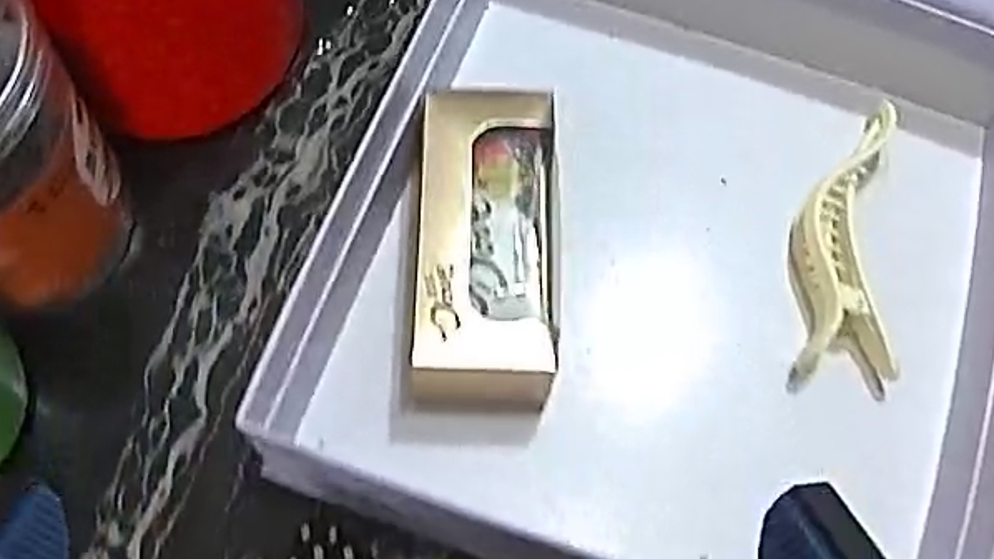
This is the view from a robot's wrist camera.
Query: Okay, and how long is the gold Dove chocolate box at x=486, y=175 in cm?
Result: 10.5
Query: In the real world, how wide is the gold Dove chocolate box at x=486, y=175 in cm?
Result: 4.4
Query: Depth reading at the gold Dove chocolate box at x=486, y=175 in cm?
Result: 32.8
